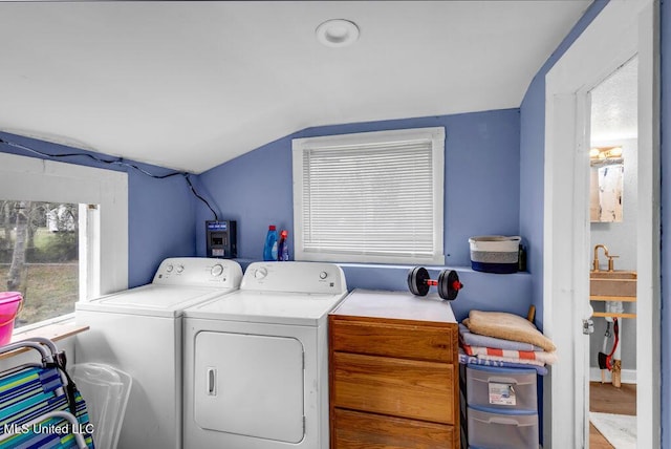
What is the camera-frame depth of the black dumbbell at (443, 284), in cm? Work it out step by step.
Edges: (407, 281), (463, 286)
Actual span across the view ≈ 35.3 cm
Span in pixels = √((463 − 407)² + (286 − 281)²) = 56 px
Focal length ≈ 320 px
Depth = focal length × actual span / span in pixels = 320 × 35.3 / 56 = 201.7 cm
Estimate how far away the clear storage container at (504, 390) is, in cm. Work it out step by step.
Edges: (462, 388), (537, 393)
Actual span across the view ≈ 39.1 cm
Span in pixels = √((537 − 462)² + (393 − 388)²) = 75 px
Depth = focal length × actual span / span in pixels = 320 × 39.1 / 75 = 166.8 cm
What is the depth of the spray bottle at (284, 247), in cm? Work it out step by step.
Edges: (283, 229), (283, 261)
Actual span across the view ≈ 25.1 cm
Span in pixels = 261 − 229 = 32 px
Depth = focal length × actual span / span in pixels = 320 × 25.1 / 32 = 251.0 cm
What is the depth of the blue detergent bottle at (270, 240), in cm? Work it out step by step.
Edges: (271, 224), (269, 261)
Actual span across the view ≈ 29.2 cm
Span in pixels = √((271 − 269)² + (261 − 224)²) = 37 px
Depth = focal length × actual span / span in pixels = 320 × 29.2 / 37 = 252.5 cm
